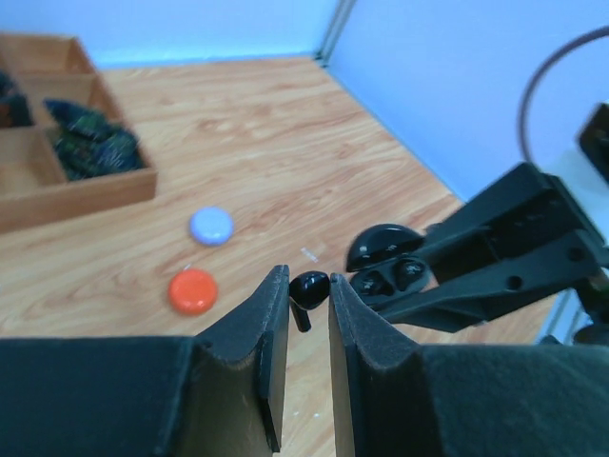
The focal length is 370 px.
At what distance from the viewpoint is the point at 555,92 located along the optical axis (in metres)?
0.633

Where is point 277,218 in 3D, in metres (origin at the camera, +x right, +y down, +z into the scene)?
(-0.045, -0.018, 0.506)

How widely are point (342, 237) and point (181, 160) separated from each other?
246 millimetres

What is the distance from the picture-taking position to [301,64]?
80.6cm

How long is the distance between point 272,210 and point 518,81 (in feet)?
1.689

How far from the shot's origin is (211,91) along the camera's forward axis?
622 mm

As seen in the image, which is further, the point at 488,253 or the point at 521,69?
the point at 521,69

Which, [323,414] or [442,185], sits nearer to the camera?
[323,414]

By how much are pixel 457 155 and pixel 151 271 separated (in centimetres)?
65.7

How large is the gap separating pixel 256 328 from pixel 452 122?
2.601ft

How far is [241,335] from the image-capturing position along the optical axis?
8.0cm

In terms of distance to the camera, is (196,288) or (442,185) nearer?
(196,288)

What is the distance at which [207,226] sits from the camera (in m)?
0.429

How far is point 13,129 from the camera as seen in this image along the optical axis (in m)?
0.371

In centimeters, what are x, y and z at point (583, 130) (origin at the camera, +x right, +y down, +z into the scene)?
(14.9, -5.5, 20.0)

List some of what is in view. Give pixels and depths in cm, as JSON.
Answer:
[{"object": "black earbud", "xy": [312, 284], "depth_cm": 14.1}, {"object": "orange-red puck", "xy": [193, 289], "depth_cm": 37.5}, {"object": "open case", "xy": [385, 264], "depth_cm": 19.6}]

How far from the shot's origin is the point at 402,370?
3.6 cm

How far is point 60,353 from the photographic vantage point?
0.033m
